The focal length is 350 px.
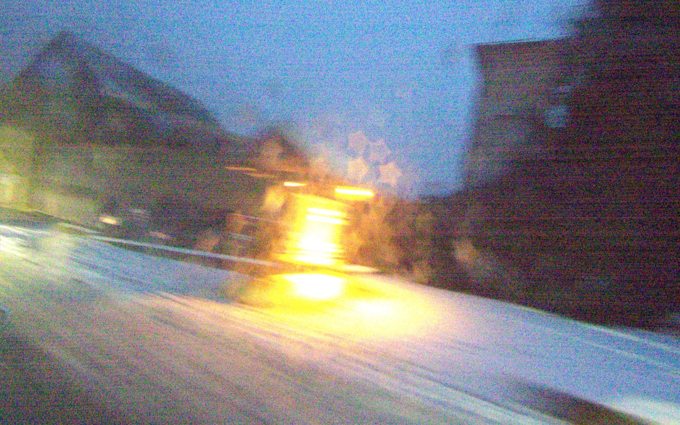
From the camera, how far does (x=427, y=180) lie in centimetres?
1048

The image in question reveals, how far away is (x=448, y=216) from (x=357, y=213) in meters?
3.03

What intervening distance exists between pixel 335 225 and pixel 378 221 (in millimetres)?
4103

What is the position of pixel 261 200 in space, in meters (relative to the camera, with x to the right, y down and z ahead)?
(-2.89, -0.76, 12.64)

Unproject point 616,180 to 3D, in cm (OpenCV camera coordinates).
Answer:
(607, -89, 772)

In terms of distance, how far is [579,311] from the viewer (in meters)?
7.76

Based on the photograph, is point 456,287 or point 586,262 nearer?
point 586,262

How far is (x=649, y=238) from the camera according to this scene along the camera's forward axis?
7.22 metres

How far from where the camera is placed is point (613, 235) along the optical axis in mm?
6855

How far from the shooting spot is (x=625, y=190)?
7.60 metres

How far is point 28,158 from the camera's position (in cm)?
1894

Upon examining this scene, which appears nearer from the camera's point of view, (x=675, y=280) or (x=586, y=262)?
(x=586, y=262)

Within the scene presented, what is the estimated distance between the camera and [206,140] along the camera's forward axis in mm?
13874

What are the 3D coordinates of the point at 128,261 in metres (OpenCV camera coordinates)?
(-4.48, 0.80, 7.36)

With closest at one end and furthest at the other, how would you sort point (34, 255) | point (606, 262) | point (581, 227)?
1. point (34, 255)
2. point (606, 262)
3. point (581, 227)

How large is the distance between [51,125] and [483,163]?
21644mm

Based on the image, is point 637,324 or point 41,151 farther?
point 41,151

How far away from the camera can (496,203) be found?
28.3 ft

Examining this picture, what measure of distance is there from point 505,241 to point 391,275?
3.19 metres

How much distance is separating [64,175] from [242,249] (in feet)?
49.9

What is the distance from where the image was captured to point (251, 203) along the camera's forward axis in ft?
41.9

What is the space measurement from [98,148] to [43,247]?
1183 centimetres

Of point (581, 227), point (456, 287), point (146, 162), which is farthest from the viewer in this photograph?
point (146, 162)
